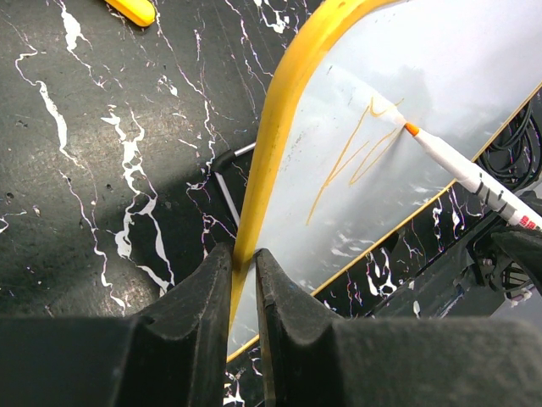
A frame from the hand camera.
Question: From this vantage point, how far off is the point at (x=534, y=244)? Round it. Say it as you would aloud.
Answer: Sixteen centimetres

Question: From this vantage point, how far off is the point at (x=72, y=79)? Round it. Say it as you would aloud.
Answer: Twenty-six centimetres

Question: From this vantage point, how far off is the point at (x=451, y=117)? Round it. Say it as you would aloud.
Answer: Eighteen centimetres

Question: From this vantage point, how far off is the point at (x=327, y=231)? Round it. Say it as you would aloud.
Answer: Eighteen centimetres

